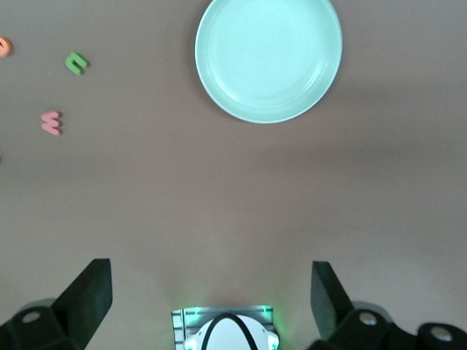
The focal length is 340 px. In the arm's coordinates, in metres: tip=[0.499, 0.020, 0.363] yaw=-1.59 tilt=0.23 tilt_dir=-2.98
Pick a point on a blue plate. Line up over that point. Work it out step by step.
Blue plate: at (268, 38)
Going straight down, the gripper lands at: (216, 102)
Gap right in the image ≈ 0.075 m
Gap up in the image ≈ 0.090 m
Image right, in the arm's axes = (cos(yaw), sin(yaw)) = (cos(-1.59), sin(-1.59)) = (-0.019, -1.000)
Image up, in the arm's axes = (-sin(yaw), cos(yaw)) = (1.000, -0.019)
Move = gap right × image right + gap up × image up = 0.075 × (-0.019, -1.000) + 0.090 × (1.000, -0.019) = (0.089, -0.077) m
Target = tip + move = (0.499, 0.020) + (0.089, -0.077) = (0.588, -0.057) m
Length of the move = √(0.089² + (-0.077)²) = 0.118 m
Already lined up (within 0.02 m)? 0.118 ≥ 0.02, so no
